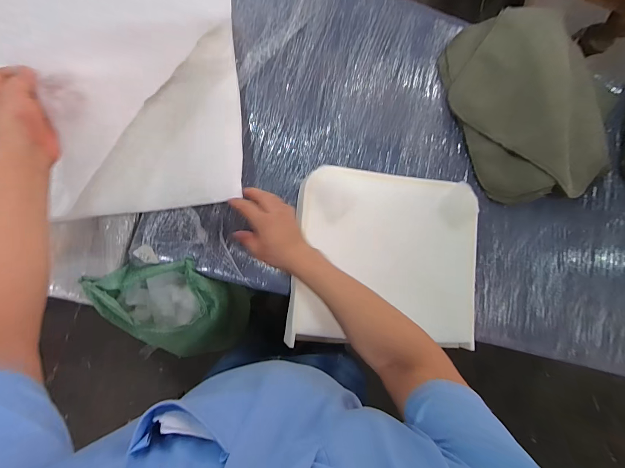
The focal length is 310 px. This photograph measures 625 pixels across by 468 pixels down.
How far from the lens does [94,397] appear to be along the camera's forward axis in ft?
4.09

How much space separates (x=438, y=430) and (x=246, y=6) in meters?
0.98

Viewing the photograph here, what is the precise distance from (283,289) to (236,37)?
658 mm

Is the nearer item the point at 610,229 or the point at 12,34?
the point at 12,34

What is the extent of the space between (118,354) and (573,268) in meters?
1.64

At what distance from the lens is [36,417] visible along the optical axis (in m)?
0.25

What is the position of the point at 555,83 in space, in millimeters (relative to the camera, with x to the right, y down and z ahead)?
(652, -404, 844)

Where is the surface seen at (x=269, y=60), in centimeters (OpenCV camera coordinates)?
(-11.2, -45.0, 81.5)

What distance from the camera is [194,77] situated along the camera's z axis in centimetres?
63.6

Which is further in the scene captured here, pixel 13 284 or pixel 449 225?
pixel 449 225

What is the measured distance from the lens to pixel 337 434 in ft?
0.96

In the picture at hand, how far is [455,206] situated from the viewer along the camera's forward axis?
30.83 inches

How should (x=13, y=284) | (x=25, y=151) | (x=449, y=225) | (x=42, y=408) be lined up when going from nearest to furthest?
(x=42, y=408) → (x=13, y=284) → (x=25, y=151) → (x=449, y=225)

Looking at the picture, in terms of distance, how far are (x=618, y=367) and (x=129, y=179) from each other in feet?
4.43

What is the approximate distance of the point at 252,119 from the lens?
0.80 m

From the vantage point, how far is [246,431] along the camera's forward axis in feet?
0.91

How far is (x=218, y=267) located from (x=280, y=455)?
543 millimetres

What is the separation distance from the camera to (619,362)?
891mm

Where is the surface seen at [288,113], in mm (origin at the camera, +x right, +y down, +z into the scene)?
(-62, -313, 813)

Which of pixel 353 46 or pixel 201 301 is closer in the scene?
pixel 201 301

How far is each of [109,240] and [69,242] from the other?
3.11 inches

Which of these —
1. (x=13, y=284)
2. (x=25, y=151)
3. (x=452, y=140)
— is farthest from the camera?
(x=452, y=140)

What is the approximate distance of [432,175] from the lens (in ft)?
2.83
